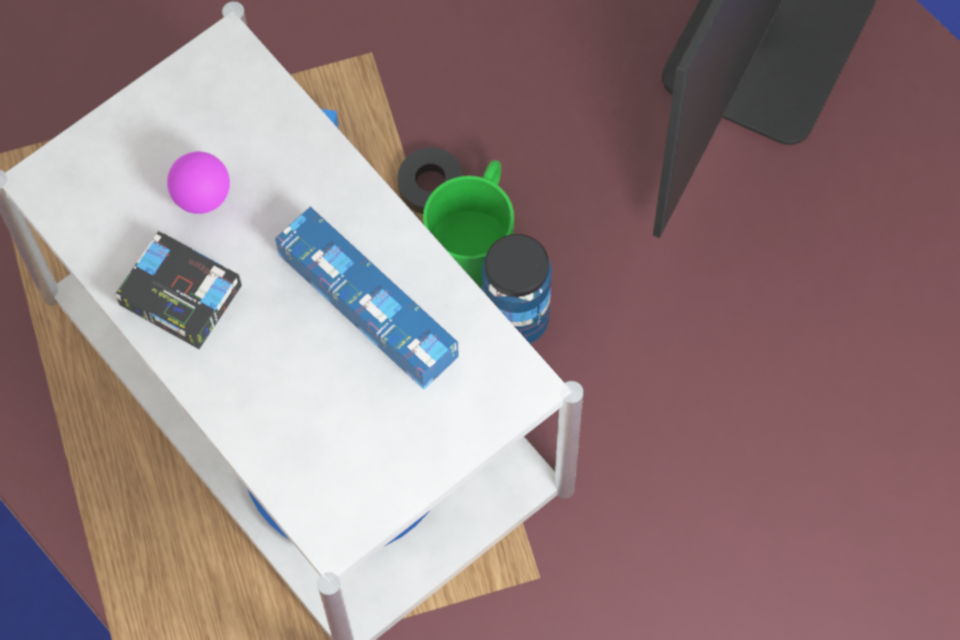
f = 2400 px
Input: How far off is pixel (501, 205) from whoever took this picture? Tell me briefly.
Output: The camera is 2.4 meters from pixel (501, 205).
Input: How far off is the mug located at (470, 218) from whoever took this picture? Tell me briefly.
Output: The camera is 2.5 meters from the mug located at (470, 218).
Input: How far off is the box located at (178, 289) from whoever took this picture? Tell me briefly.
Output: The camera is 2.1 meters from the box located at (178, 289).
